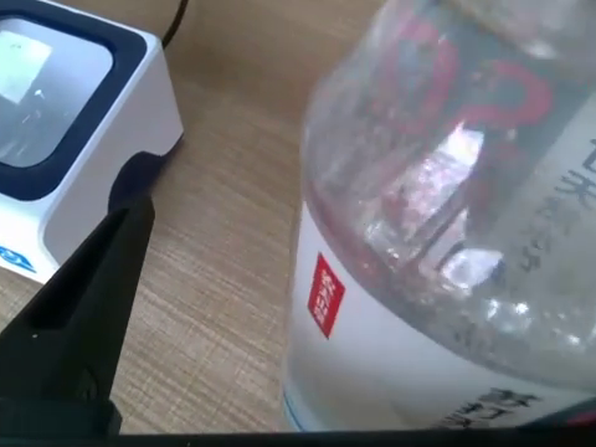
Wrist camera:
### How far does the camera sit from the spot at (150, 98)? (in mm)
205mm

### How far is the scanner @ (19, 137) from me, looking through this camera? (in mm)
172mm

### For the log: distance between the scanner @ (19, 137) and the spot at (162, 373)? (in mm)
124mm

